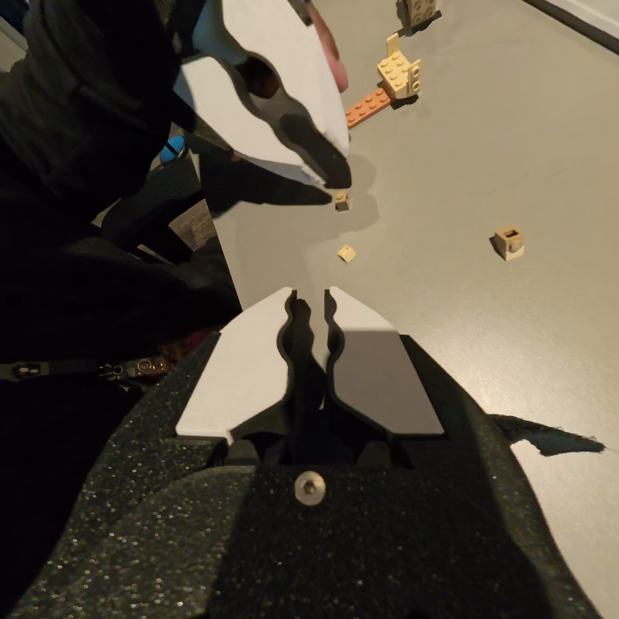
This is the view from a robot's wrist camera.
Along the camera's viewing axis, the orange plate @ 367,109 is 18.4 cm out.
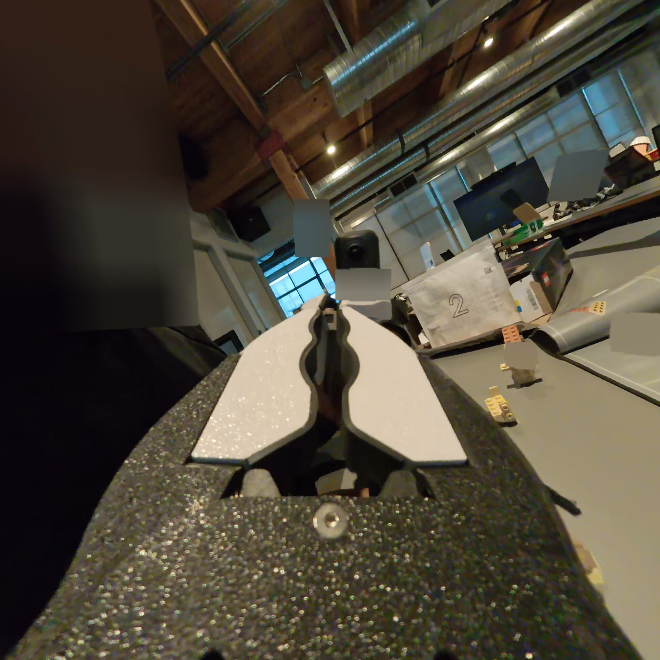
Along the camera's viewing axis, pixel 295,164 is 394.9 cm out.
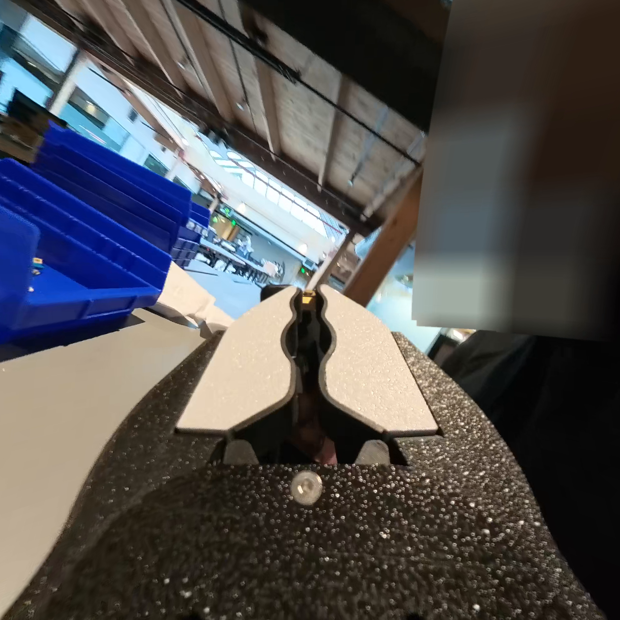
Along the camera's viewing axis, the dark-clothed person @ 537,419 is 18.8 cm out.
